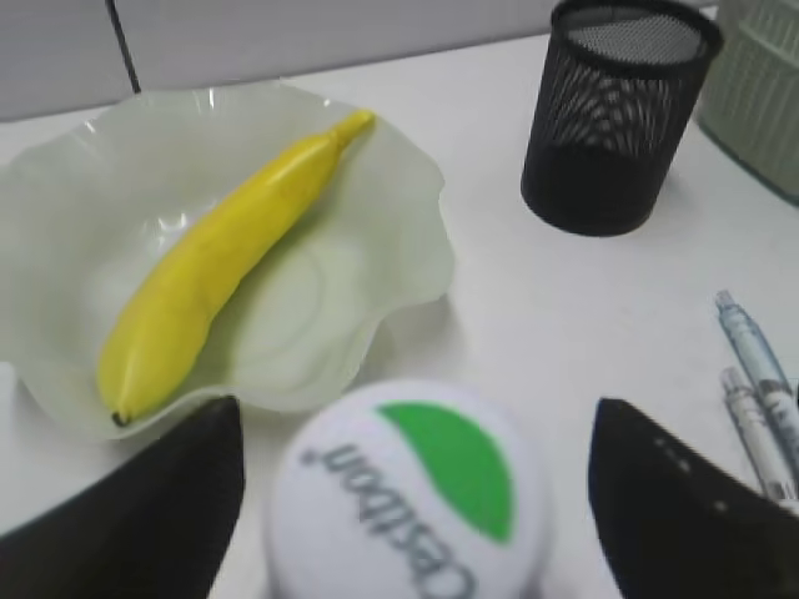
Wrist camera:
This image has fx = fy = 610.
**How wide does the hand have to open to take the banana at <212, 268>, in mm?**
~32 millimetres

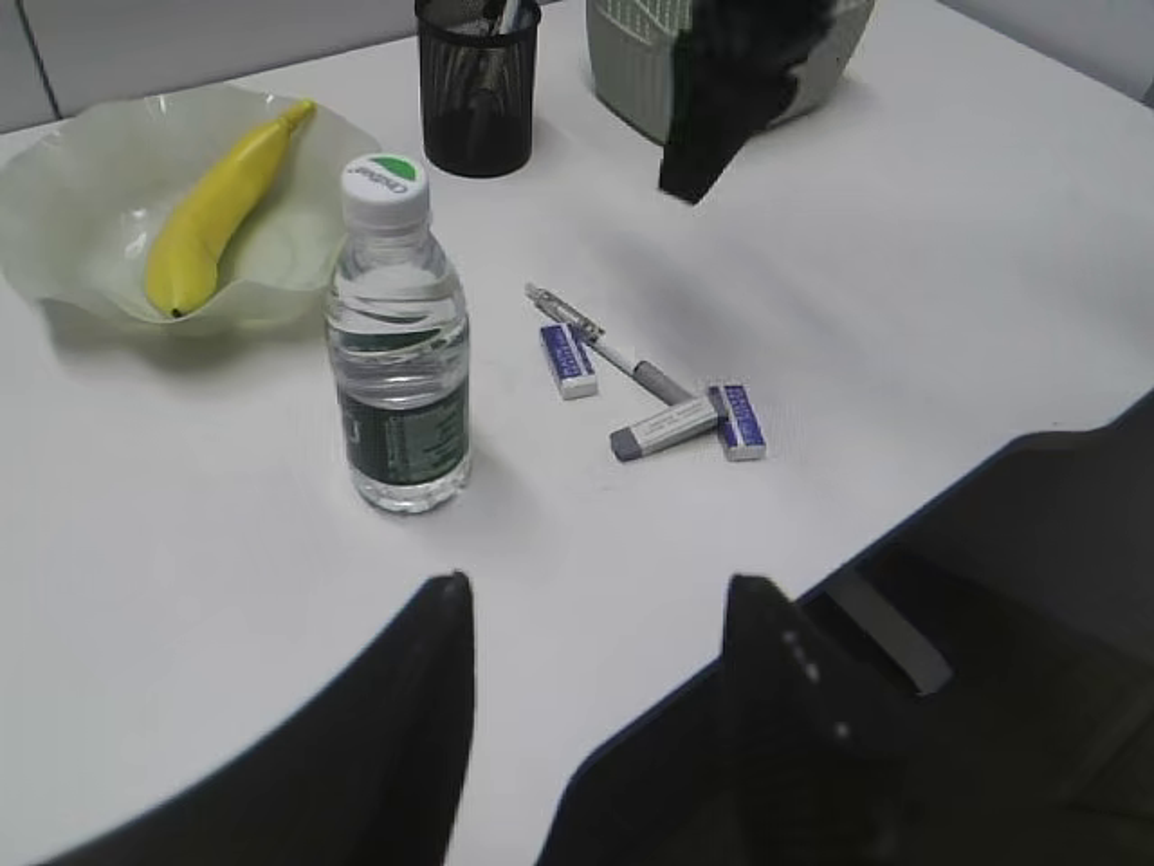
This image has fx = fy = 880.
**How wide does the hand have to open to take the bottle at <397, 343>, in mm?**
~56 millimetres

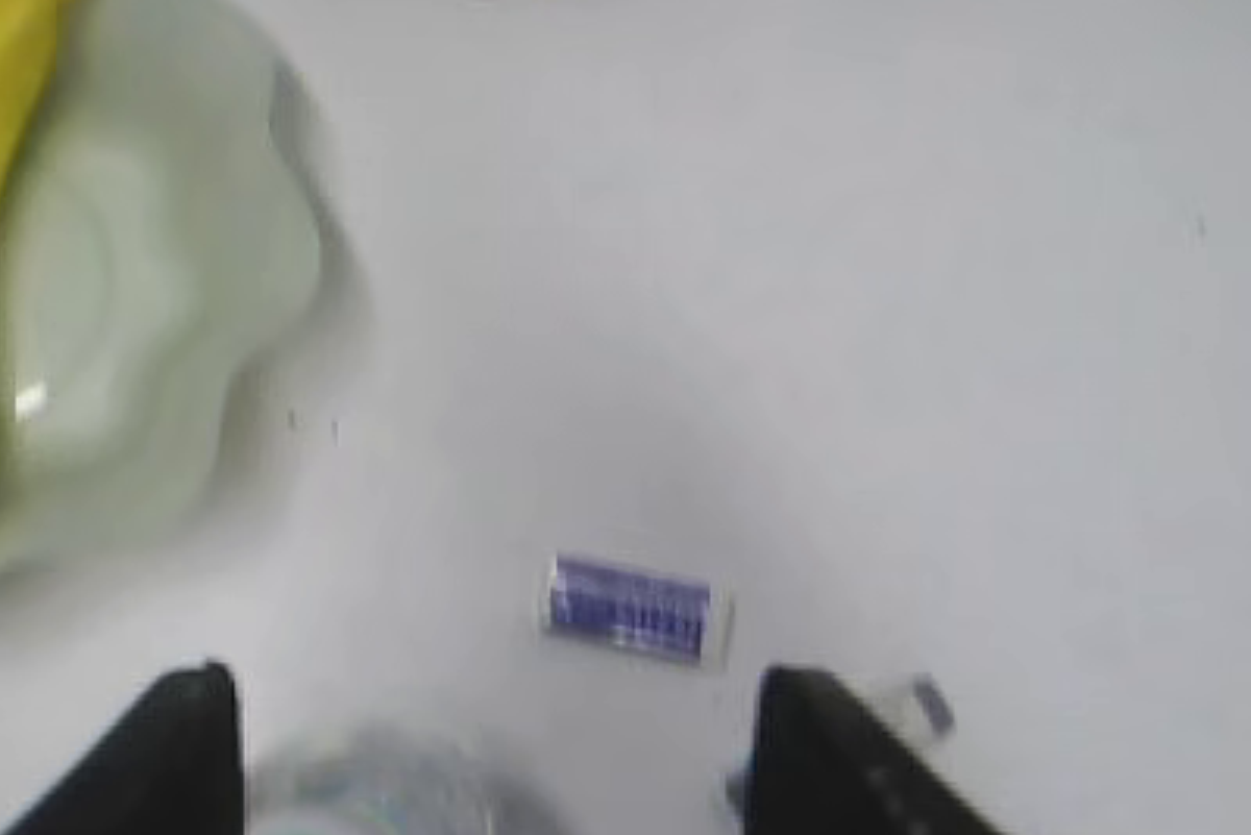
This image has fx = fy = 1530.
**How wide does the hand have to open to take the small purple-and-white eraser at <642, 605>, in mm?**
~23 millimetres

